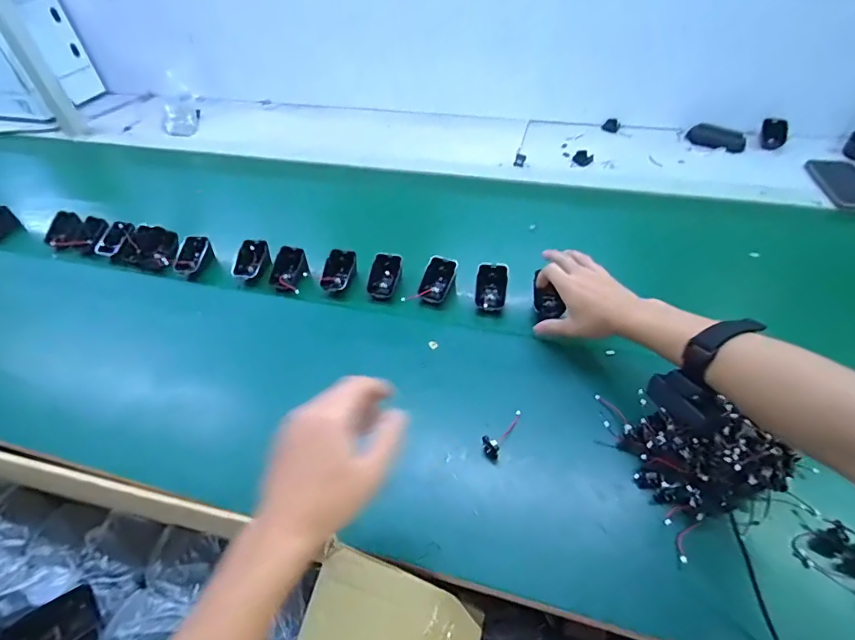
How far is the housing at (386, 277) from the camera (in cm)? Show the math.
Endpoints: (389, 254), (379, 301)
Actual size: about 7.2 cm
Size in pixels = sqrt((389 - 379)^2 + (301 - 254)^2) = 48 px
Focal length: about 450 px
Distance = focal length * actual size / size in pixels = 450 * 7.2 / 48 = 67.5 cm
